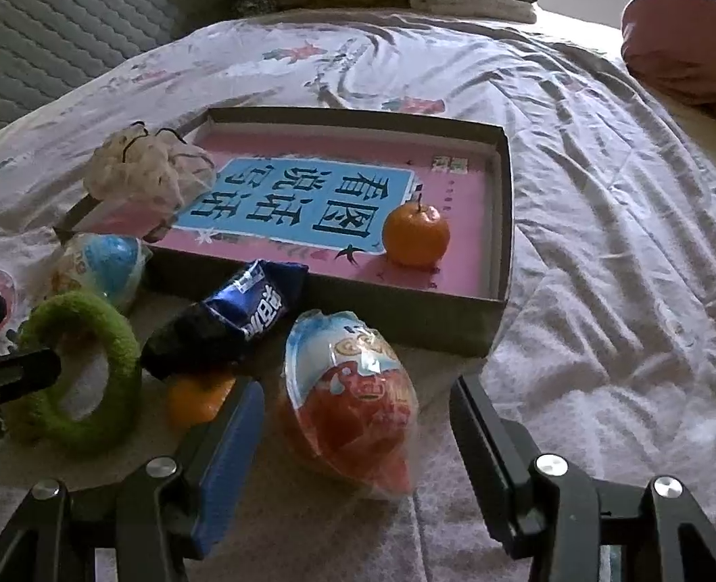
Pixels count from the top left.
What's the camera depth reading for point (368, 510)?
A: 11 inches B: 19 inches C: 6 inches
C: 6 inches
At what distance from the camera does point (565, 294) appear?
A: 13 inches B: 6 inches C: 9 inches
C: 9 inches
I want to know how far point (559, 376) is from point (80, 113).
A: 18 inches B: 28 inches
B: 28 inches
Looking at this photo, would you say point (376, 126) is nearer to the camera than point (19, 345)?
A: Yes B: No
B: No
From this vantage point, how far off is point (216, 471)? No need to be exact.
3 inches
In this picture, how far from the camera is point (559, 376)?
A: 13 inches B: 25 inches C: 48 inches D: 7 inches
D: 7 inches
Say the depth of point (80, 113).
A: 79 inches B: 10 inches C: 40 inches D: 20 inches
D: 20 inches
